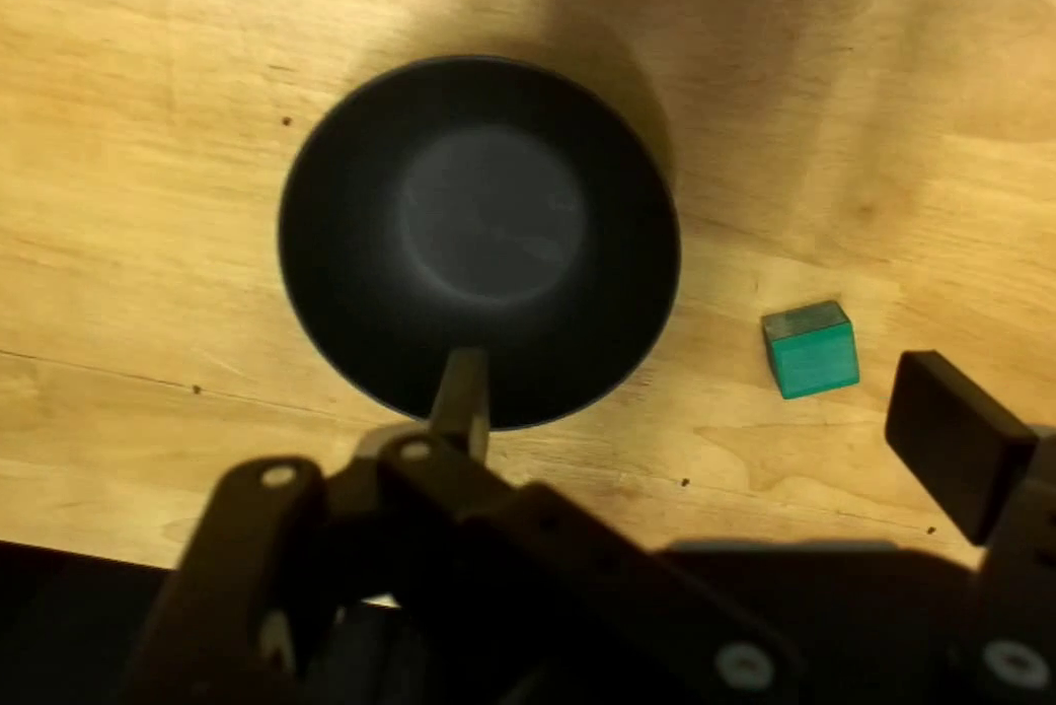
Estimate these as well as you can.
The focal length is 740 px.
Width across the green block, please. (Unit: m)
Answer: 0.045 m
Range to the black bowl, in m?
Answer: 0.380 m
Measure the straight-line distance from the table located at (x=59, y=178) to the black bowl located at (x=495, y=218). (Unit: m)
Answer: 0.224 m
